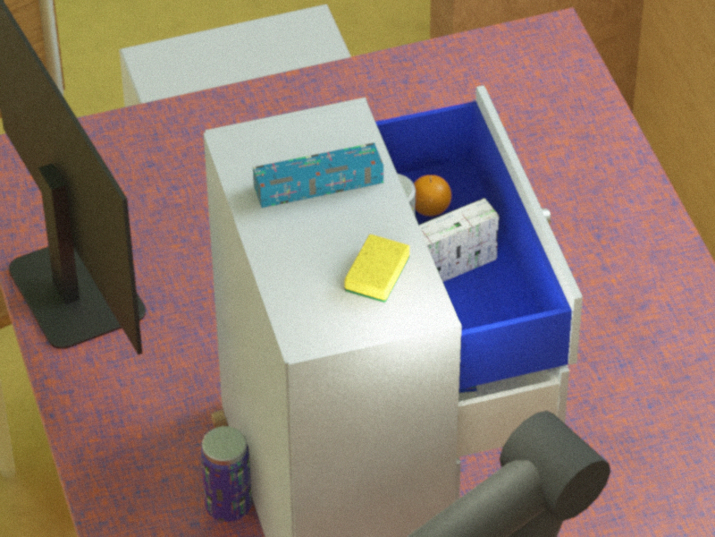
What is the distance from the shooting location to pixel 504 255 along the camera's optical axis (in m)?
3.853

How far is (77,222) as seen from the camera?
166.61 inches

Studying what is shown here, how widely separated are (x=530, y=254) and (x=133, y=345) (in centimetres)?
73.3

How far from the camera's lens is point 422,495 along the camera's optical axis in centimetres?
381.5

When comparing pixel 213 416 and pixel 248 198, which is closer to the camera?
pixel 248 198

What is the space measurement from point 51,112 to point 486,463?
86.8 centimetres

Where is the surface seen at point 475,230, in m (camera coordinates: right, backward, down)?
(0.167, -3.777, -0.054)

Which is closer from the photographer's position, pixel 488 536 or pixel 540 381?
pixel 488 536

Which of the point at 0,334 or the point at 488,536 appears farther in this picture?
the point at 0,334

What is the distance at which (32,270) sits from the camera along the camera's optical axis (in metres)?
4.450

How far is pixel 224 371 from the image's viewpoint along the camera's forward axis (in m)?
4.145

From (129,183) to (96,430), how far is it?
21.45 inches

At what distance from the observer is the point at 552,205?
4.558 meters

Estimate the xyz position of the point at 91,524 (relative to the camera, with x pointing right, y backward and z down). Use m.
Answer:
(-0.408, -4.106, 0.393)

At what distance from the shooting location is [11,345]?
5.579 m

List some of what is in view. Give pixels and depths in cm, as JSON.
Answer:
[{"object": "block", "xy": [219, 419], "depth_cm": 422.1}, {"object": "sponge", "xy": [377, 268], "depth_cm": 360.4}]

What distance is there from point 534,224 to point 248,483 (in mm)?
657

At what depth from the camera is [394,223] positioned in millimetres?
3695
